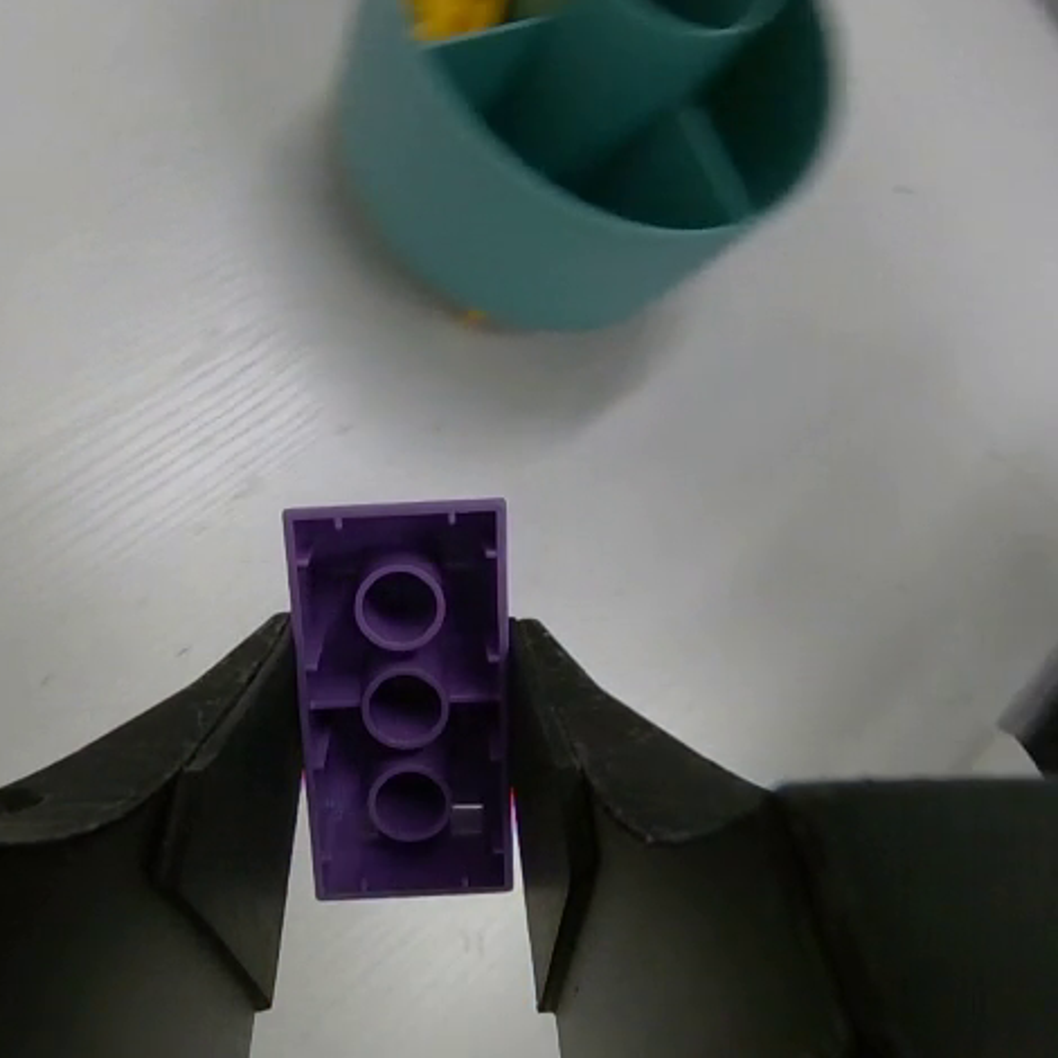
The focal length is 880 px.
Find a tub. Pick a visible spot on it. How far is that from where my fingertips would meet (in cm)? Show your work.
Where the fingertips would meet: pixel (404, 635), depth ≈ 14.9 cm
Tub: pixel (545, 239), depth ≈ 24.6 cm
Forward = object depth - fingertip depth = 24.6 - 14.9 = 9.7 cm
Right of the fingertips ≈ 3.6 cm
Down from the fingertips ≈ -10.0 cm
Distance = √(forward² + right² + down²) = √(9.7² + 3.6² + (-10.0)²) = 14.4 cm
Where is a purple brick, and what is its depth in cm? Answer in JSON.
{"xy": [399, 703], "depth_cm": 14.1}
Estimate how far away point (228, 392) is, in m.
0.288
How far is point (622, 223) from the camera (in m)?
0.233
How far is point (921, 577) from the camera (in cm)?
37.1
